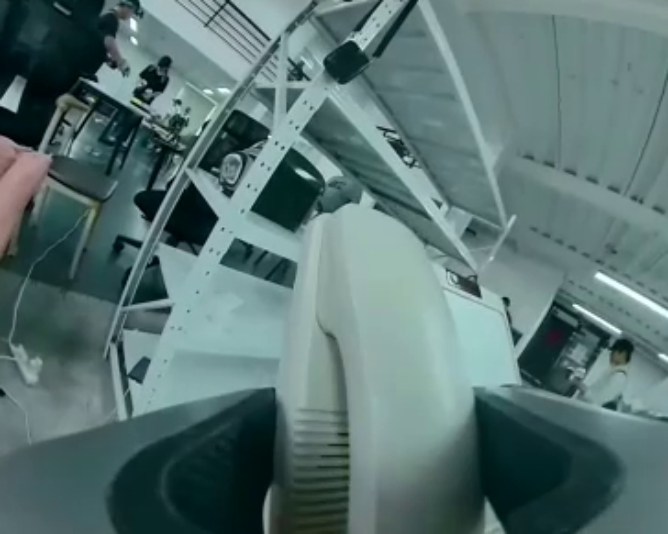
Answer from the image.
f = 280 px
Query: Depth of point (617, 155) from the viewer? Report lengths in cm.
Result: 145.7cm
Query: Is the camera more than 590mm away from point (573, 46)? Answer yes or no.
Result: yes
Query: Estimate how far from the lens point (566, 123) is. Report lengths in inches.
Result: 64.9in
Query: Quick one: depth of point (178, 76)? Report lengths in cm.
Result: 533.0cm
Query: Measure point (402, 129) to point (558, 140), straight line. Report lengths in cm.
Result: 167.2cm
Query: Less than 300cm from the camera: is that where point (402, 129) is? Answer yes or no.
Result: yes
